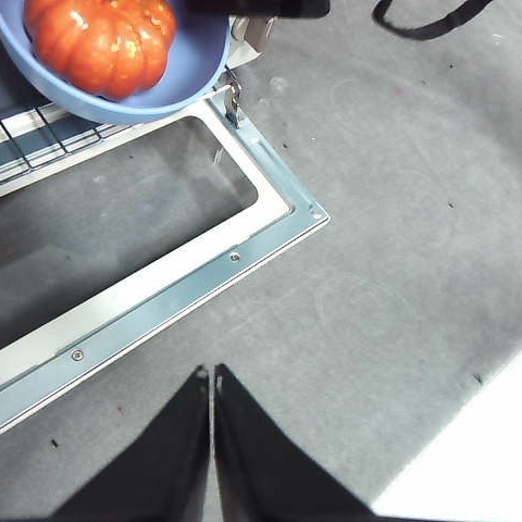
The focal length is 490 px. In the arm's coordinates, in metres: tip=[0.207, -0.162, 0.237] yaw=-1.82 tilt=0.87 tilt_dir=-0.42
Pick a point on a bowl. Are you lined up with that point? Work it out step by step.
Bowl: pixel (188, 76)
Where the gripper would land, going straight down: (147, 471)
Offset right in the picture ≈ 0.003 m
Offset up in the picture ≈ 0.219 m
Picture right, in the arm's axes = (cos(yaw), sin(yaw)) = (cos(-1.82), sin(-1.82)) = (-0.247, -0.969)
Picture up, in the arm's axes = (-sin(yaw), cos(yaw)) = (0.969, -0.247)
Move = offset right × picture right + offset up × picture up = 0.003 × (-0.247, -0.969) + 0.219 × (0.969, -0.247) = (0.211, -0.057) m
New position = tip + move = (0.207, -0.162) + (0.211, -0.057) = (0.418, -0.219) m
Distance to move = √(0.211² + (-0.057)²) = 0.219 m
Lined up (within 0.02 m)? 0.219 ≥ 0.02, so no
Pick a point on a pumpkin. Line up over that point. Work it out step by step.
Pumpkin: pixel (100, 45)
Where the gripper would land, going straight down: (147, 471)
Offset right in the picture ≈ -0.048 m
Offset up in the picture ≈ 0.198 m
Picture right, in the arm's axes = (cos(yaw), sin(yaw)) = (cos(-1.82), sin(-1.82)) = (-0.247, -0.969)
Picture up, in the arm's axes = (-sin(yaw), cos(yaw)) = (0.969, -0.247)
Move = offset right × picture right + offset up × picture up = -0.048 × (-0.247, -0.969) + 0.198 × (0.969, -0.247) = (0.204, -0.002) m
New position = tip + move = (0.207, -0.162) + (0.204, -0.002) = (0.411, -0.164) m
Distance to move = √(0.204² + (-0.002)²) = 0.204 m
Lined up before the move (within 0.02 m)? 0.204 ≥ 0.02, so no
